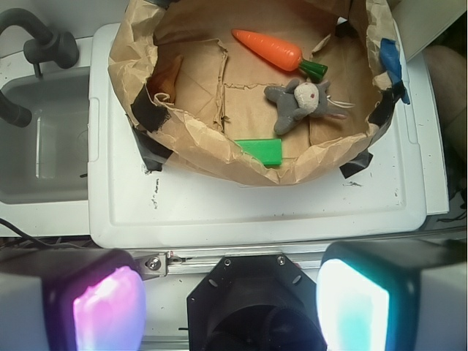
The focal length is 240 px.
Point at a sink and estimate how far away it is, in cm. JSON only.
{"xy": [40, 143], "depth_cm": 35.7}
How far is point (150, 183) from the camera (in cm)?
29.6
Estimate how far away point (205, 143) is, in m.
0.171
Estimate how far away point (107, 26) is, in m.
0.319
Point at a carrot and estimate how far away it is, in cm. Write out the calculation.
Location: (268, 48)
Edge pixels: (272, 63), (284, 40)
Apparent size = √((284 − 272)² + (63 − 40)²) = 26 px
Actual size ≈ 2.9 cm
Distance = focal length × actual size ÷ apparent size = 240 × 2.9 ÷ 26 = 26.8 cm
